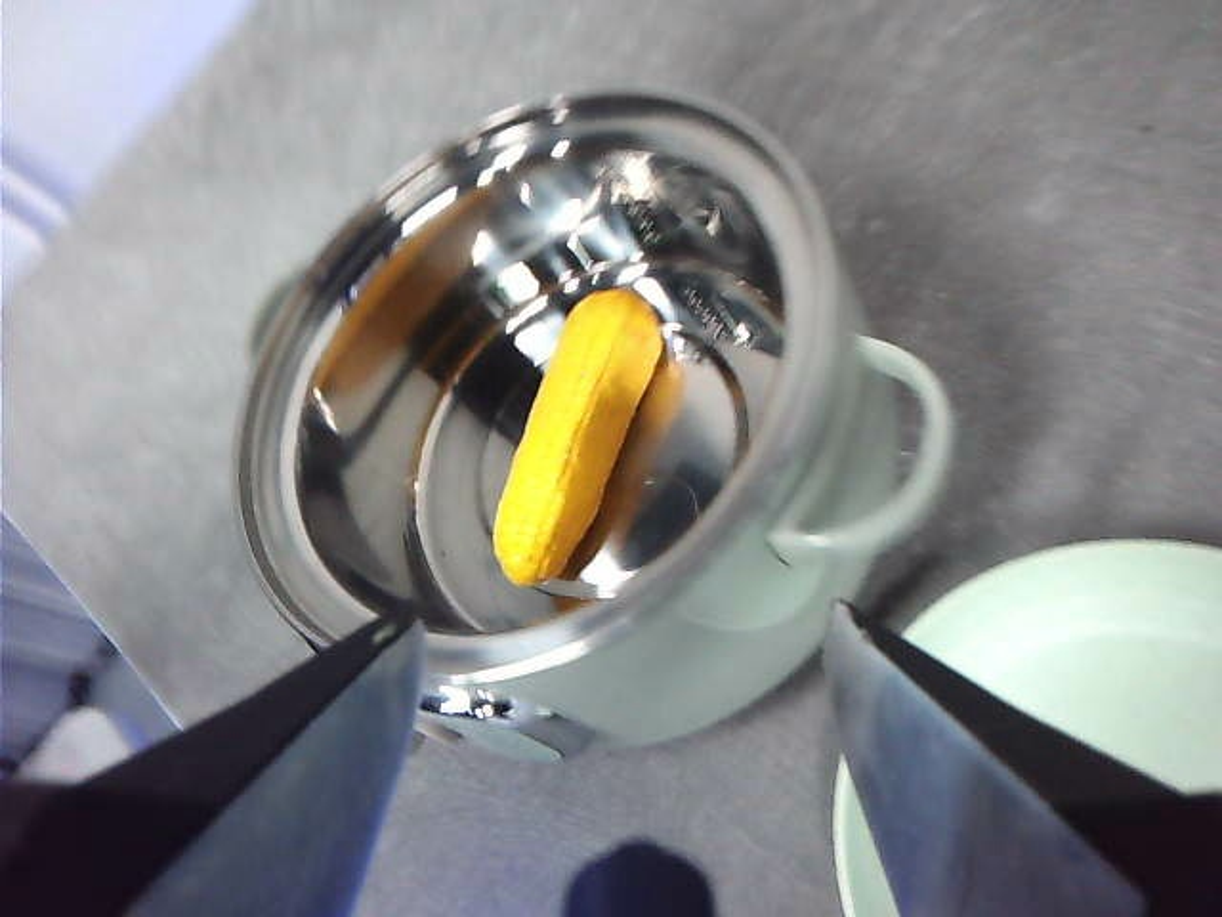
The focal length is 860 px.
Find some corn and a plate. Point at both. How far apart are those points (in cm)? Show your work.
Corn: pixel (600, 371), depth ~ 36.0 cm
Plate: pixel (1096, 635), depth ~ 31.3 cm
Offset across the image ~ 20.7 cm
Depth offset = 36.0 - 31.3 = 4.7 cm
Distance = sqrt(offset across the image**2 + depth offset**2) = sqrt(20.7**2 + 4.7**2) = 21.2 cm
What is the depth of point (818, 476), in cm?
26.0
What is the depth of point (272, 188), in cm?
69.1
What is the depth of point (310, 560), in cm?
32.1
